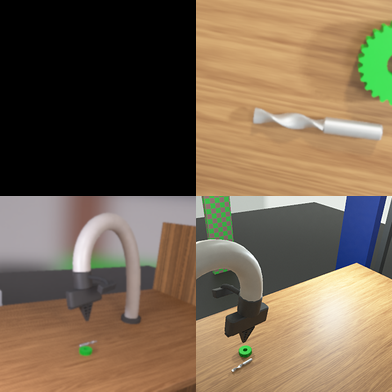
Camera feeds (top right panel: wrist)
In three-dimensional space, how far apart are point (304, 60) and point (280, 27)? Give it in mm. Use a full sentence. The direct distance between point (304, 60) and point (280, 27) works out to 23 millimetres.
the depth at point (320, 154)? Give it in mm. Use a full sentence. The camera is separated from point (320, 154) by 242 millimetres.
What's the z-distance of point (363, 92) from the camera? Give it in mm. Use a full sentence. The range from the camera to point (363, 92) is 229 millimetres.
